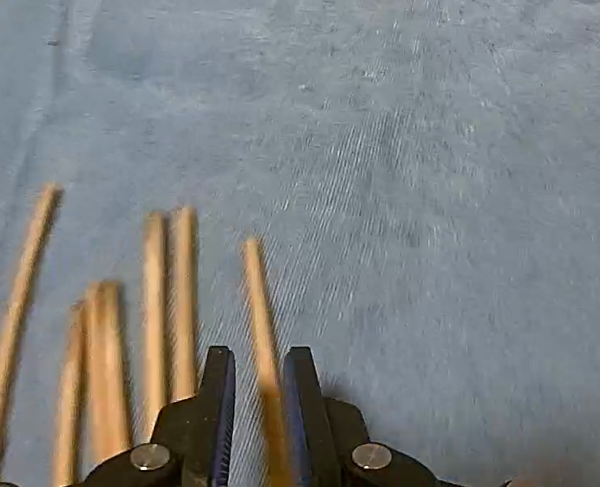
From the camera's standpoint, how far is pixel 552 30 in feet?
0.548

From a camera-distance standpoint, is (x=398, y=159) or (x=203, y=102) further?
(x=203, y=102)

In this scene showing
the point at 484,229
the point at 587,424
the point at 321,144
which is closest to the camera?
the point at 587,424

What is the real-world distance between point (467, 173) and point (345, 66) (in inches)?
2.48

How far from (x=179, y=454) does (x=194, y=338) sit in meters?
0.079

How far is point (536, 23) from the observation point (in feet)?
0.556

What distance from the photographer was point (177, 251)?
0.563 ft

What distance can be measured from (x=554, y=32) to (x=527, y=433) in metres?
0.146

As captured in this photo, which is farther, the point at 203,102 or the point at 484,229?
the point at 203,102

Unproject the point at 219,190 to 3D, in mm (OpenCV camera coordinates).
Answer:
(-29, -19, 176)

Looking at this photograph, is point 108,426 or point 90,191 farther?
point 90,191

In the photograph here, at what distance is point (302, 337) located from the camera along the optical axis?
0.152 m

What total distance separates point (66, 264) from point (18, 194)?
51 millimetres

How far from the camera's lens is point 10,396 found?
0.549 ft

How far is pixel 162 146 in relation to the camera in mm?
189

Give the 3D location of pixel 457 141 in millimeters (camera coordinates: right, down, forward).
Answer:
(54, -34, 162)

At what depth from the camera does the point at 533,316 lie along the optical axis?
13.8 centimetres

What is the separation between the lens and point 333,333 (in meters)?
0.150

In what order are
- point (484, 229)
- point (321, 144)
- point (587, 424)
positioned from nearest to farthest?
point (587, 424)
point (484, 229)
point (321, 144)

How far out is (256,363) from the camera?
0.152 m

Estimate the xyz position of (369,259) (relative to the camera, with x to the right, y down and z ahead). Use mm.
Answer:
(22, 5, 156)

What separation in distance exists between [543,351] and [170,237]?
0.426 feet

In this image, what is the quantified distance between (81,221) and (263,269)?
8.1 centimetres
